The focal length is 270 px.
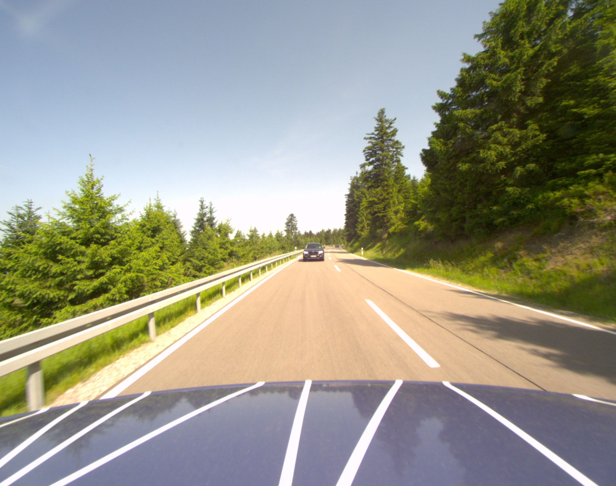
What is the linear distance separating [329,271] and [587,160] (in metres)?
12.2

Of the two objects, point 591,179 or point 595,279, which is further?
point 591,179

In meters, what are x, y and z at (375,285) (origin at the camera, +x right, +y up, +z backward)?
(2.59, -1.65, -10.28)

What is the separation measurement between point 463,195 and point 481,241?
312 centimetres

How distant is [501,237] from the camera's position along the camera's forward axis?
45.0ft

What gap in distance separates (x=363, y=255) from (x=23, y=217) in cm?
3019

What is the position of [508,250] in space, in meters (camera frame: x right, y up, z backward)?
(9.20, -0.34, -12.23)

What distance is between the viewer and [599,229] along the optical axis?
893 centimetres

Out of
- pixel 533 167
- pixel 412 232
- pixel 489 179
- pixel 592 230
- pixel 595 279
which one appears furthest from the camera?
pixel 412 232

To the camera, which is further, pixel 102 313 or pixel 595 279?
pixel 102 313

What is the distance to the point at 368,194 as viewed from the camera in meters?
72.6

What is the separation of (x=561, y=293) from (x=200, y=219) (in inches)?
1336

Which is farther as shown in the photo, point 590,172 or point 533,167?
point 533,167

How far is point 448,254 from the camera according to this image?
1684 cm

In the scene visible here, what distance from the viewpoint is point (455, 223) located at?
55.8ft

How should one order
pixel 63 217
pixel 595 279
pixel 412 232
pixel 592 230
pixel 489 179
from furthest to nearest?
1. pixel 412 232
2. pixel 489 179
3. pixel 63 217
4. pixel 592 230
5. pixel 595 279

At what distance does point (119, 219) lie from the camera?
37.3 ft

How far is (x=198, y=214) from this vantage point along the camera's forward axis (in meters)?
34.7

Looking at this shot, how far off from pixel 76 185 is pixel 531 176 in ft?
66.1

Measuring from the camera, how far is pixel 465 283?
10.8 meters

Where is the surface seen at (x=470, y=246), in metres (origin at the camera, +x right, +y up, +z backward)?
(9.19, -0.23, -15.08)

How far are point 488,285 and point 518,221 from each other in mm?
5559

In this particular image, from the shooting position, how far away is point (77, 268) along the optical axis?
998 cm
